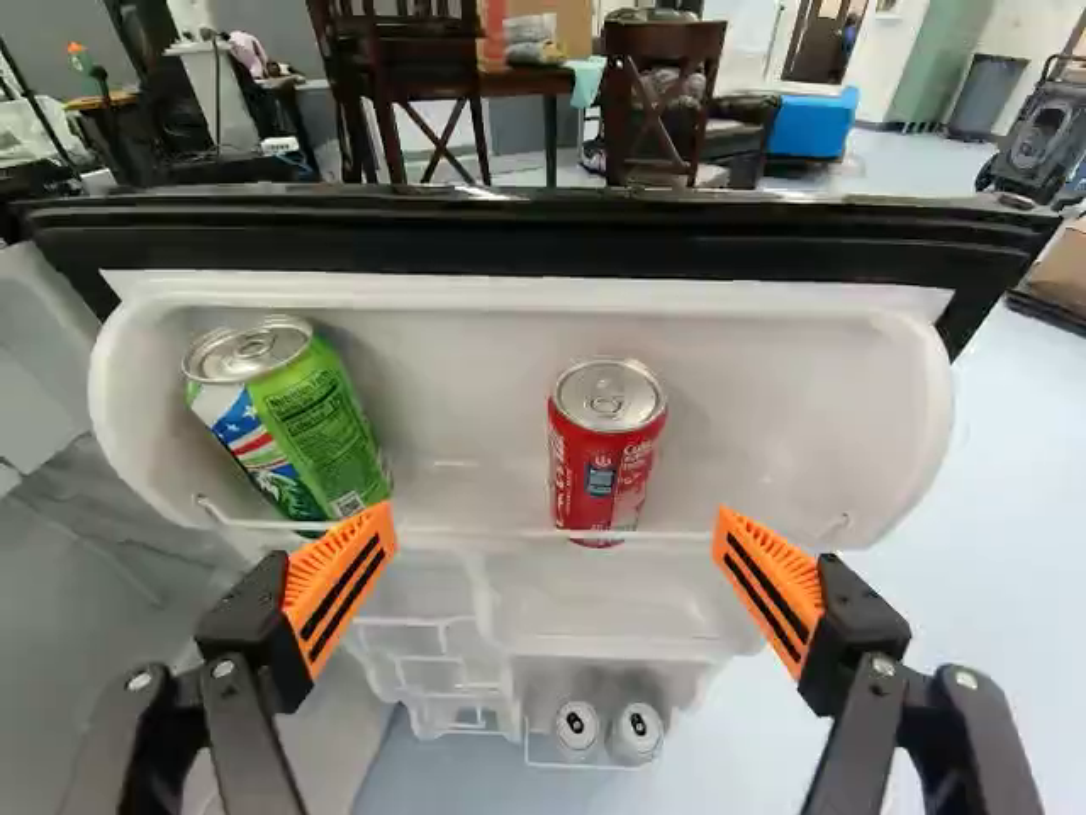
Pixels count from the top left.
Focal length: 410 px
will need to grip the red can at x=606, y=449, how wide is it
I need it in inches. 2.0 in
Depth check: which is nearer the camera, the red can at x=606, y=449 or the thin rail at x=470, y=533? the red can
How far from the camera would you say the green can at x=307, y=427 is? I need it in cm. 19.0 cm
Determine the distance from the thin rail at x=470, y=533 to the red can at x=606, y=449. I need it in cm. 9.8 cm
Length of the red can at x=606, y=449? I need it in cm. 9.0 cm
